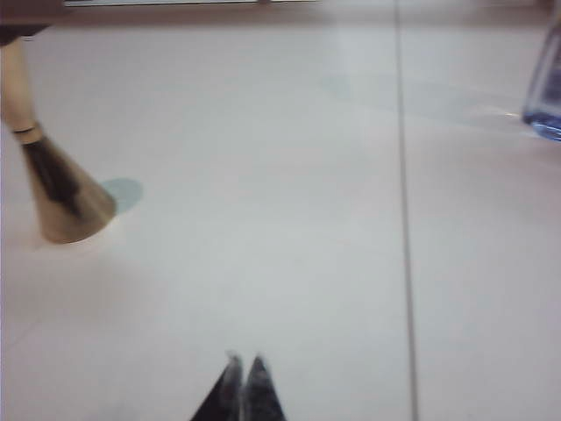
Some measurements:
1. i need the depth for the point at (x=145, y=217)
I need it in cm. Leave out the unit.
28.2
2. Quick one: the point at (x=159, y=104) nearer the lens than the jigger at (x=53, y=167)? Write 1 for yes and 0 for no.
0
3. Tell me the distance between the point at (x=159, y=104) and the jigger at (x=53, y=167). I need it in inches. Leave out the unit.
7.1
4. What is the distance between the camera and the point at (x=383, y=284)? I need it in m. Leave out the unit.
0.226
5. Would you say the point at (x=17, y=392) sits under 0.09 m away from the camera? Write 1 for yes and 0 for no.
0
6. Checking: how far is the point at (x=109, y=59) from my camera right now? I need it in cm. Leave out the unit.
50.3
